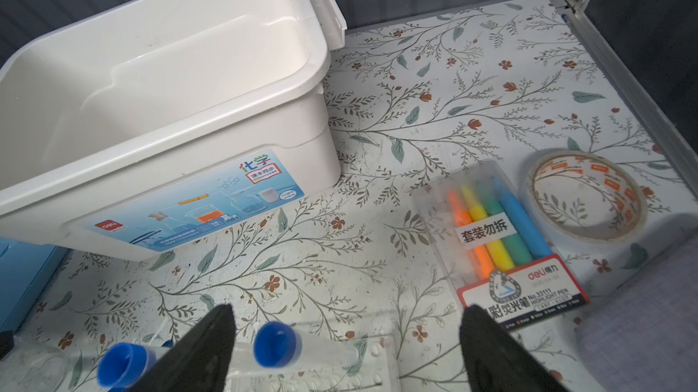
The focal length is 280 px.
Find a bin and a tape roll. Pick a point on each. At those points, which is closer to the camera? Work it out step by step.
Bin: pixel (156, 109), depth: about 38.4 cm
Tape roll: pixel (587, 204), depth: about 26.6 cm
Compare the depths: 26.6 < 38.4
Closer: tape roll
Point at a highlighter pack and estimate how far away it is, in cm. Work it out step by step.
Position in the image: (507, 274)
Edges: (449, 281), (533, 224)
Size in pixels = sqrt((533 - 449)^2 + (281 - 224)^2) = 102 px
Physical size: about 9.1 cm
Depth = focal length * physical size / size in pixels = 280 * 9.1 / 102 = 25.0 cm
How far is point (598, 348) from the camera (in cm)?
18.8
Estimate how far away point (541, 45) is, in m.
0.380
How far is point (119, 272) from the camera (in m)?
0.336
